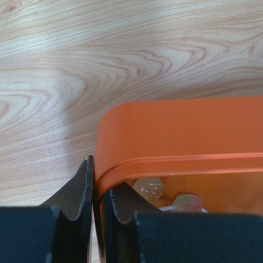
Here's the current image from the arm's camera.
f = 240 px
From the camera's viewpoint, is the orange tray at (214, 137) closer in than the point at (259, 66)? Write 1 for yes and 0 for no.
=> 1
i need the depth for the point at (249, 116)
[metres]
=> 0.119 m.
Which is nearer to us in this shot, the point at (201, 138) or the point at (85, 88)?
=> The point at (201, 138).
Tell me the distance between the point at (186, 117) and the orange tray at (214, 137). [metres]
=> 0.017 m.
Estimate, in the real 3D scene, the distance from the point at (201, 138) to the point at (249, 116). [metres]
=> 0.029 m.
Say the depth of the point at (186, 117). [metres]
=> 0.118 m.
depth of the point at (239, 74)
[metres]
=> 0.211 m.
